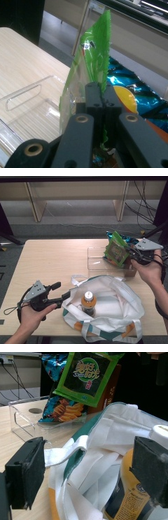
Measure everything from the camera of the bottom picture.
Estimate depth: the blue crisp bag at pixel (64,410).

0.425 meters

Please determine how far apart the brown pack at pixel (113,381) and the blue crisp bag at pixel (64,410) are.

0.153 meters

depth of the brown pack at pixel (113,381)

0.407 meters

